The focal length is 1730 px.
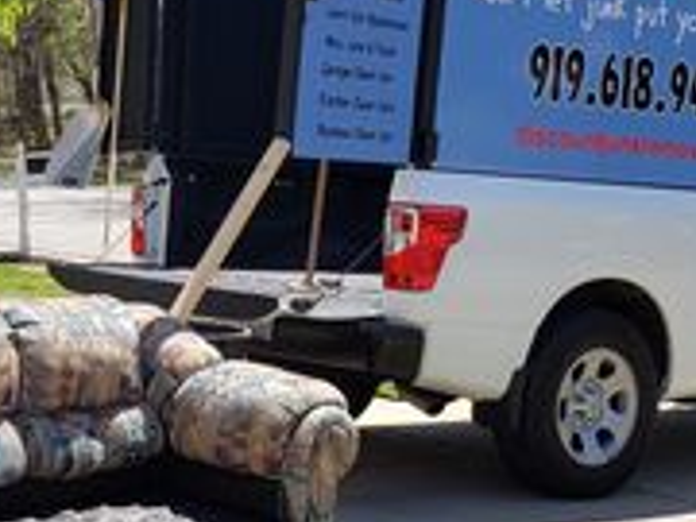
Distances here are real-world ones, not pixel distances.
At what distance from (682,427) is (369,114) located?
3.61 metres

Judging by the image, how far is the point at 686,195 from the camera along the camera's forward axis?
8.00 m

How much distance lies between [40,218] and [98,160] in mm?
17354

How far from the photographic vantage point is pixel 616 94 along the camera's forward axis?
7908 millimetres

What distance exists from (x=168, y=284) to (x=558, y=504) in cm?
195

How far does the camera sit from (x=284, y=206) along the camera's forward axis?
8.66 m

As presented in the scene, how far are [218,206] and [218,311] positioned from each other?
3.33 ft

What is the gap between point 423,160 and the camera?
290 inches

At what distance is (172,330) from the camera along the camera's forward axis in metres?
6.17

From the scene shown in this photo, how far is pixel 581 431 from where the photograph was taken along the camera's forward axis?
7754 mm

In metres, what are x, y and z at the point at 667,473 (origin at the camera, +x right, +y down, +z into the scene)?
(1.53, 1.03, 8.62)

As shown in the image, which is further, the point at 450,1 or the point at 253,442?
the point at 450,1

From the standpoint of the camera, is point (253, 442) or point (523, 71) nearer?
point (253, 442)

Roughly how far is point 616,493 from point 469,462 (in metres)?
0.91

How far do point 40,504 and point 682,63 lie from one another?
12.9 ft

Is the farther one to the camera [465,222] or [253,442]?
[465,222]

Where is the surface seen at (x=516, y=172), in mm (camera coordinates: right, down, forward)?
(712, -382, 7520)

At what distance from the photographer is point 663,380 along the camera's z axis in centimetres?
797

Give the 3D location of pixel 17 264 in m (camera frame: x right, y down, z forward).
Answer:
(-3.24, 0.04, 16.80)

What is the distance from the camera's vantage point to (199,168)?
8312 millimetres

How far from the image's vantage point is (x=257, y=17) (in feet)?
27.3
